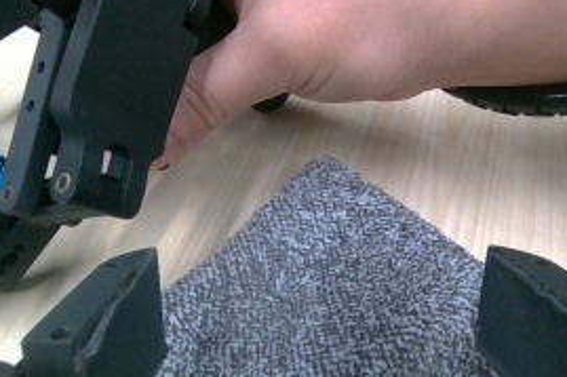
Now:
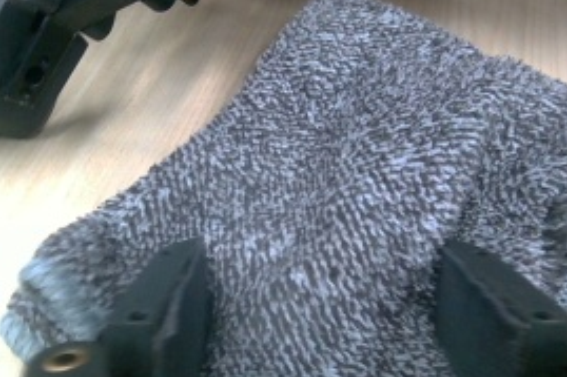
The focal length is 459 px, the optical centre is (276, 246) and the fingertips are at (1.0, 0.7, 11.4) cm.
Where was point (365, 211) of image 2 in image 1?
out of view
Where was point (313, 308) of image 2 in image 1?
out of view
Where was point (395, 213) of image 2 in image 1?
out of view
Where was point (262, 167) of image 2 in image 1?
[217, 324]
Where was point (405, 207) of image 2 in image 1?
out of view
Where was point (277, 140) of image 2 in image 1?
[239, 301]
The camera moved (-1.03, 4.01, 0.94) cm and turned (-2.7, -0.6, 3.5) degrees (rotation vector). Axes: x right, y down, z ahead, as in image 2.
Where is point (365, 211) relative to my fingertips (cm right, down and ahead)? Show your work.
Match in image 1: out of view, so can't triangulate
Estimated depth ~ 9.9 cm
Right of the camera = (x - centre x) * depth / focal length = (365 - 276) * 9.9 / 459 = 1.9 cm
Down from the camera = (y - centre y) * depth / focal length = (211 - 246) * 9.9 / 459 = -0.8 cm
Offset = (right, down, depth) - fingertips = (1.9, -0.8, 9.9) - (1.0, 0.7, 11.4) = (0.9, -1.5, -1.5) cm
Between the fingers? no
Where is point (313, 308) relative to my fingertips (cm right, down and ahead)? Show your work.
Match in image 1: out of view, so can't triangulate
Estimated depth ~ 8.9 cm
Right of the camera = (x - centre x) * depth / focal length = (313 - 276) * 8.9 / 459 = 0.7 cm
Down from the camera = (y - centre y) * depth / focal length = (308 - 246) * 8.9 / 459 = 1.2 cm
Offset = (right, down, depth) - fingertips = (0.7, 1.2, 8.9) - (1.0, 0.7, 11.4) = (-0.3, 0.5, -2.5) cm
Between the fingers? yes
